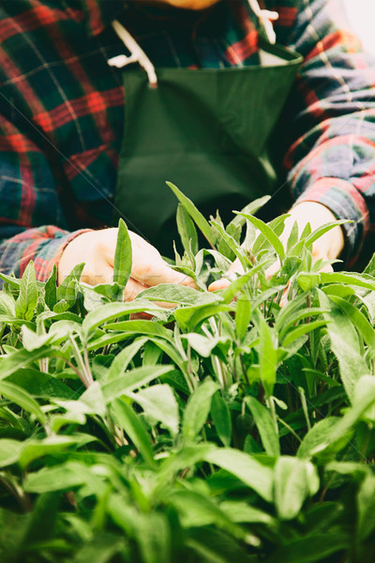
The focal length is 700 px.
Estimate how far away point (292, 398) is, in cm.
56.7
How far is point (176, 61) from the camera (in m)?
1.112
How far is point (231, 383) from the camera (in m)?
0.541
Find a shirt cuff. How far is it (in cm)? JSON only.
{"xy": [342, 210], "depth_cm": 91.3}
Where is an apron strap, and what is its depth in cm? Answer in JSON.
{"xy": [134, 53], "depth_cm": 105.5}
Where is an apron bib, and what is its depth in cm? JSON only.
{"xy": [200, 141], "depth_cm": 110.0}
